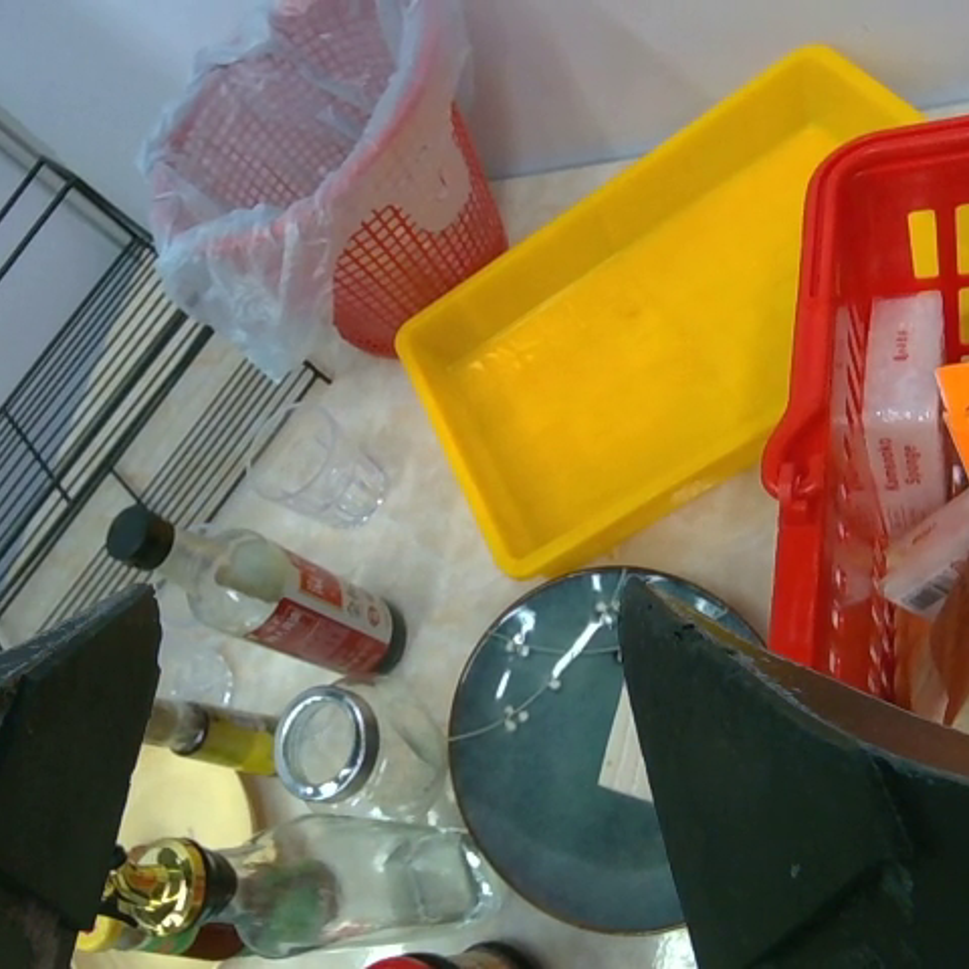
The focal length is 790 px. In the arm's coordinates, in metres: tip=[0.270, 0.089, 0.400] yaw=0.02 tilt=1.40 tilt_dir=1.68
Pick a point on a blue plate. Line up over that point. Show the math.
Blue plate: pixel (570, 842)
Spot straight below the gripper: (724, 817)
Error right in the picture ≈ -0.089 m
Error up in the picture ≈ -0.010 m
Picture right, in the arm's axes = (cos(yaw), sin(yaw)) = (cos(0.02), sin(0.02)) = (1.000, 0.020)
Picture up, in the arm's axes = (-sin(yaw), cos(yaw)) = (-0.020, 1.000)
Move = error right · picture right + error up · picture up = -0.089 · (1.000, 0.020) + (-0.010) · (-0.020, 1.000) = (-0.089, -0.012) m
New position = tip + move = (0.270, 0.089) + (-0.089, -0.012) = (0.181, 0.077) m
Distance to move = √((-0.089)² + (-0.012)²) = 0.090 m
Lined up already (within 0.02 m)? 0.090 ≥ 0.02, so no
